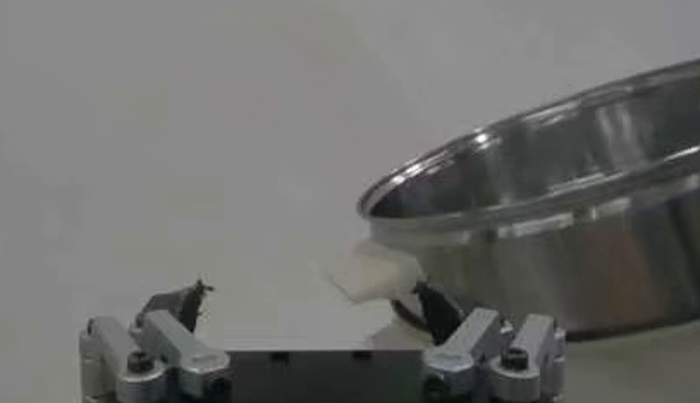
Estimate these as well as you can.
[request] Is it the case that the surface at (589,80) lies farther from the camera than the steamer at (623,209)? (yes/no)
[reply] yes
